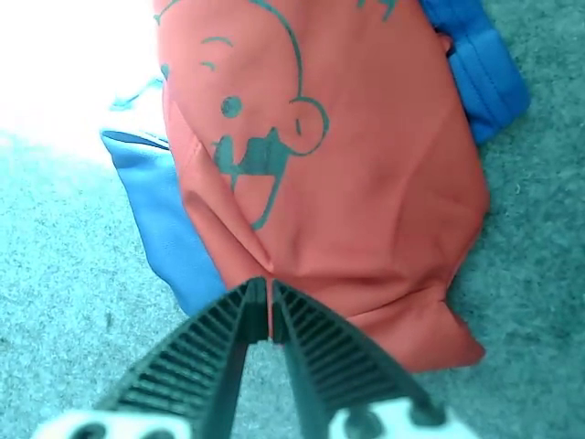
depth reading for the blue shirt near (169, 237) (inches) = 8.5
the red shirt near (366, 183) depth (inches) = 7.7
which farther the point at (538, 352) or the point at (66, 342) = point at (66, 342)
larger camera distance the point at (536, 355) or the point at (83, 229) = point at (83, 229)
